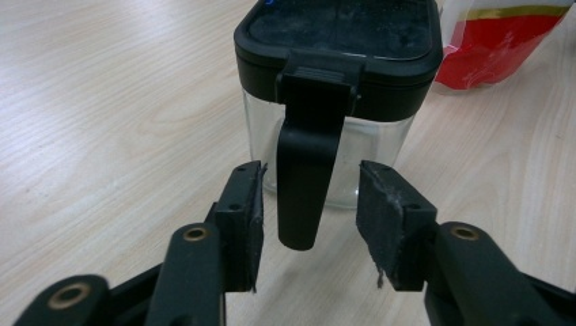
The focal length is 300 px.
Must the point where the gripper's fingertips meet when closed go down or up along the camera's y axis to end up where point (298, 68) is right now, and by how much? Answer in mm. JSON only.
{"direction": "up", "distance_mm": 33}

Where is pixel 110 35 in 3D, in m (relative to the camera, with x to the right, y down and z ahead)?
(-0.166, -0.119, 0.274)

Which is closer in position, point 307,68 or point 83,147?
point 307,68

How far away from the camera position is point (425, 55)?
100 mm

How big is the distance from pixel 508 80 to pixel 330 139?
9.49 inches

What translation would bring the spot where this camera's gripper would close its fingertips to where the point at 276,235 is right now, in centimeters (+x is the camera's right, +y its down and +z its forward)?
(-1.5, 2.9, 3.5)

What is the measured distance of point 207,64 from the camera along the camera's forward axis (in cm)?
24.5

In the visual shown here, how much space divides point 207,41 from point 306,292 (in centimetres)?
23.5

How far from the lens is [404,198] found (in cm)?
7.5

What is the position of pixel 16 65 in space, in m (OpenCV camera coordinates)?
(-0.221, -0.079, 0.239)

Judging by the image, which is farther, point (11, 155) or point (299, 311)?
point (11, 155)

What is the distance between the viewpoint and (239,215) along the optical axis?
0.070m

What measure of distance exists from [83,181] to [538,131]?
0.294m

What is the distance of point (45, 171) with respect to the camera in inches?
6.73

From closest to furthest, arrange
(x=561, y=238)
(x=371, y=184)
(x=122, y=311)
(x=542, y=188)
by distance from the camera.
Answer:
(x=122, y=311), (x=371, y=184), (x=561, y=238), (x=542, y=188)

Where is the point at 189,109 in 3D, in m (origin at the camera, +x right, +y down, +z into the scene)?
(-0.070, -0.038, 0.209)

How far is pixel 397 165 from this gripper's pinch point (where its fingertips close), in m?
0.088

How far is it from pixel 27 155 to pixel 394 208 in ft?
0.701

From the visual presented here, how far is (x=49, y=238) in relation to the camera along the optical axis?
145mm

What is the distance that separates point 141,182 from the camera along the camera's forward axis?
0.168 meters

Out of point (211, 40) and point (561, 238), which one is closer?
point (561, 238)

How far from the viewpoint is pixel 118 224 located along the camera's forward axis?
0.494ft

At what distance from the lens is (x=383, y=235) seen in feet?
0.264

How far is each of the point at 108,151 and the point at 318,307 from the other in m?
0.153

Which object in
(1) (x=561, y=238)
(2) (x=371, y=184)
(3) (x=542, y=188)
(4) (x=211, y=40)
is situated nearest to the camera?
(2) (x=371, y=184)

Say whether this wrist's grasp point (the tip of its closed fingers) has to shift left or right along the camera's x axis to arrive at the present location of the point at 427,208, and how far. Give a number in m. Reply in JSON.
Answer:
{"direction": "right", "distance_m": 0.024}

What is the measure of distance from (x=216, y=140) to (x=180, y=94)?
0.059 meters
